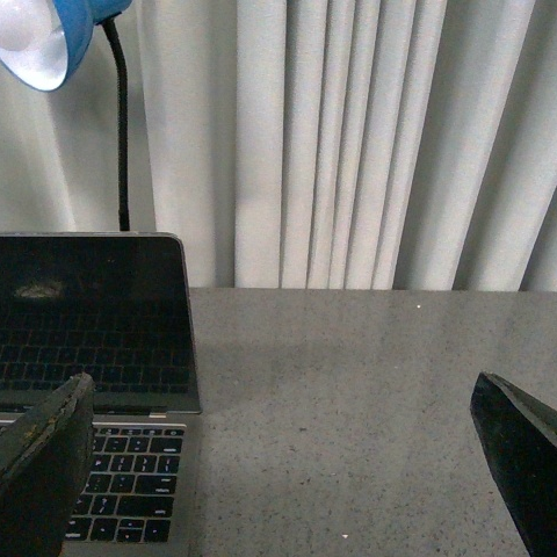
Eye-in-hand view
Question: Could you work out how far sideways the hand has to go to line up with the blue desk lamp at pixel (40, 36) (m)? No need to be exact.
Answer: left by 0.16

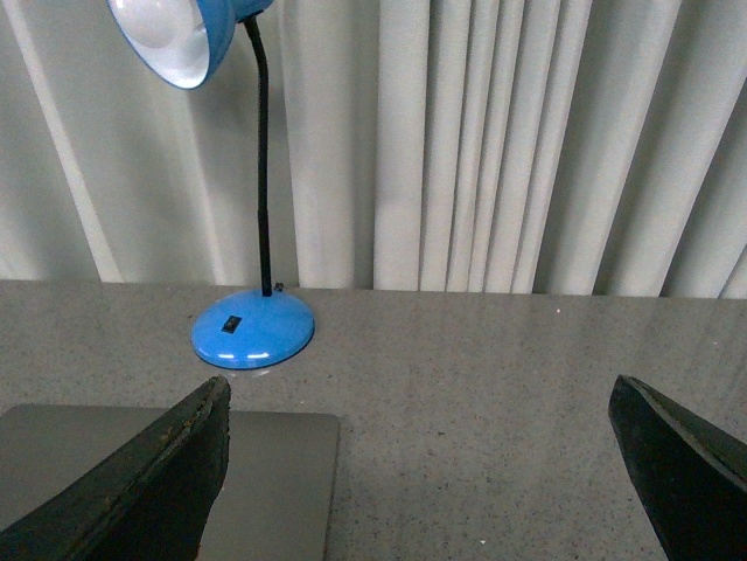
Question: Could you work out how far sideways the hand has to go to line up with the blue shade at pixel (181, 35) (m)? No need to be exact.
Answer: left by 0.16

